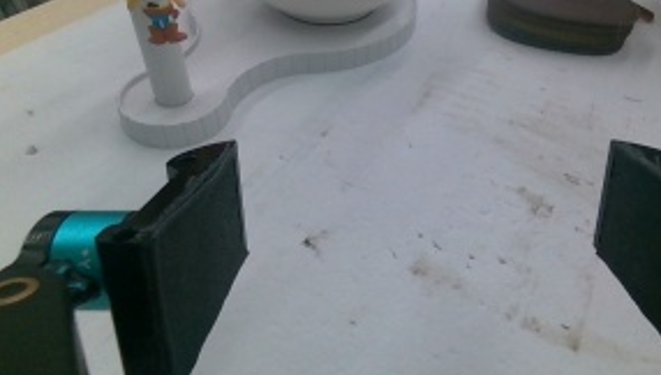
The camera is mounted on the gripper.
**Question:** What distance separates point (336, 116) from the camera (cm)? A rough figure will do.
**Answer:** About 29 cm from the camera.

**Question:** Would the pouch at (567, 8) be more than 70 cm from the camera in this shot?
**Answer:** no

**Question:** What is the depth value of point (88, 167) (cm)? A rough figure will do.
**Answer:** About 26 cm from the camera.

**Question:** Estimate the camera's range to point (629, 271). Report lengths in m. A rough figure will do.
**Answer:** It's roughly 0.09 m from the lens.

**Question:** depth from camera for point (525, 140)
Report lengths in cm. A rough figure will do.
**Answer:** Roughly 28 cm from the viewpoint.

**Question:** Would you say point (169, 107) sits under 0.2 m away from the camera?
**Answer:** no

